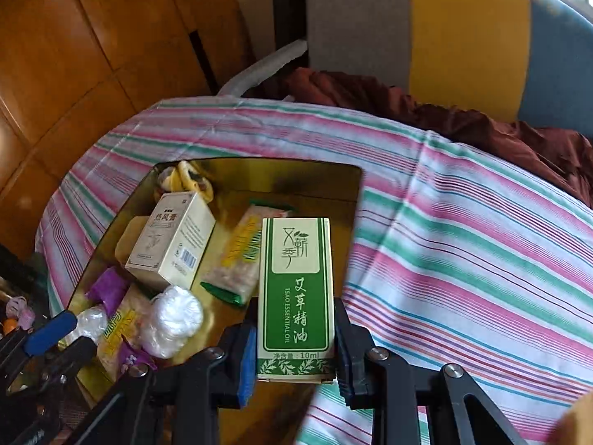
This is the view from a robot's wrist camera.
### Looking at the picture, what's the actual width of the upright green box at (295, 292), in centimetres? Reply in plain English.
Width-wise, the upright green box at (295, 292) comes in at 3.2 cm.

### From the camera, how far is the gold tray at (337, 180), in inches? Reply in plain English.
The gold tray at (337, 180) sits 9.2 in from the camera.

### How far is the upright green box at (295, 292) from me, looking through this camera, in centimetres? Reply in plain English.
The z-distance from the camera to the upright green box at (295, 292) is 10.4 cm.

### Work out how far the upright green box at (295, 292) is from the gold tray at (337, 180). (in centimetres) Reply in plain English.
The real-world distance between the upright green box at (295, 292) and the gold tray at (337, 180) is approximately 15.5 cm.

